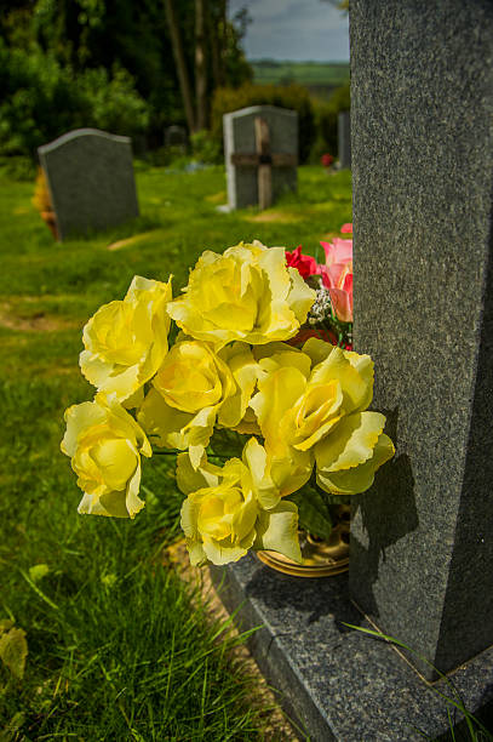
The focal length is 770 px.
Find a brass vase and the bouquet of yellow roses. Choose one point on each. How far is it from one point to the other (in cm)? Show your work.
Brass vase: at (317, 551), depth: about 90.0 cm
Bouquet of yellow roses: at (224, 404), depth: about 66.0 cm
Offset across the image: about 20.8 cm
Depth offset = 90.0 - 66.0 = 24.0 cm
Total distance = sqrt(offset across the image^2 + depth offset^2) = sqrt(20.8^2 + 24.0^2) = 31.8 cm
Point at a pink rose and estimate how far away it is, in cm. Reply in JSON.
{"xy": [339, 277], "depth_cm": 78.7}
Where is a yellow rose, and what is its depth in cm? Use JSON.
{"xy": [321, 414], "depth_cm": 63.4}
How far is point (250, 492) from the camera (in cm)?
66.3
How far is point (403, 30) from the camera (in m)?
0.594
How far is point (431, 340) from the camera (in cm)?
64.0
